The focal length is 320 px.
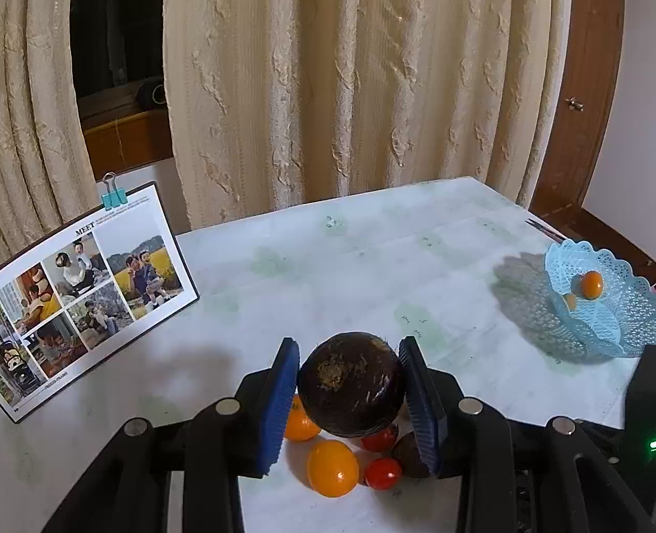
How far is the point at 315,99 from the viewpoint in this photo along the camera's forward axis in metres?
0.62

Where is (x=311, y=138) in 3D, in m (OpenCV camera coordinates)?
(-0.039, -0.291, 0.687)

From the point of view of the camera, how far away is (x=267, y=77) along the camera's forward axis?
487mm

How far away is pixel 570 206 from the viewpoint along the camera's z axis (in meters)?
1.85

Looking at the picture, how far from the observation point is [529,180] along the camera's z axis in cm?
98.7

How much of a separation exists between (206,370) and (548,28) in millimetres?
1269

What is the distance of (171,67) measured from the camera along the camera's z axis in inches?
16.20

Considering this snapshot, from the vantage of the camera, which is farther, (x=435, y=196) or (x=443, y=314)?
(x=435, y=196)

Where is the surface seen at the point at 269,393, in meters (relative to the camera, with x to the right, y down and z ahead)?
(-0.018, 0.037, 0.087)

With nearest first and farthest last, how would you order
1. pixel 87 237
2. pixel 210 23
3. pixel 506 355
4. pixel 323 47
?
pixel 87 237
pixel 506 355
pixel 210 23
pixel 323 47

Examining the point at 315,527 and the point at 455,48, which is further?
the point at 455,48

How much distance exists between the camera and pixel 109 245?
0.884 feet

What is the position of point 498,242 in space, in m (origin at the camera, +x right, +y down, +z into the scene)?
(0.272, -0.039, 0.458)

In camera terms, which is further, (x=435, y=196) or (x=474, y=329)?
(x=435, y=196)

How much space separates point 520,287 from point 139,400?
47.1 cm

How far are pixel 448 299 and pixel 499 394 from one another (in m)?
0.14

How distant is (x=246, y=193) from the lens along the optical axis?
66.6cm

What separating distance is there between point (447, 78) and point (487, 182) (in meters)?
0.43

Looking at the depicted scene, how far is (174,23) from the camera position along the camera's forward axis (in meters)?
0.37

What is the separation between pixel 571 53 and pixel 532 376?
1.67 m

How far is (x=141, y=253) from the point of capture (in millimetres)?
297

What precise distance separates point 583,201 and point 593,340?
8.349 ft

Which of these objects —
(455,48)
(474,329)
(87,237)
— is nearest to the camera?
(87,237)
